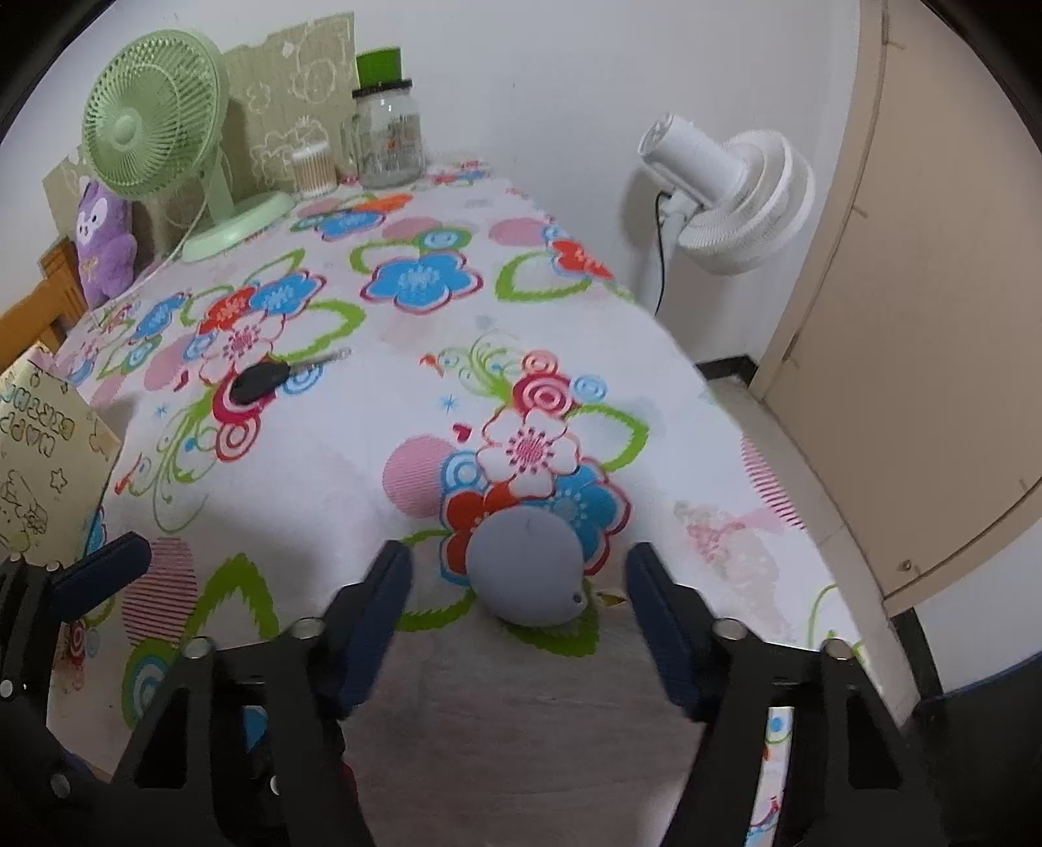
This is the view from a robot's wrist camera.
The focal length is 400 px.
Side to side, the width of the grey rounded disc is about 3.8cm.
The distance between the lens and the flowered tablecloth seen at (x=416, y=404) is 17.8cm.
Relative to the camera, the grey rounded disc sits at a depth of 12.4cm.
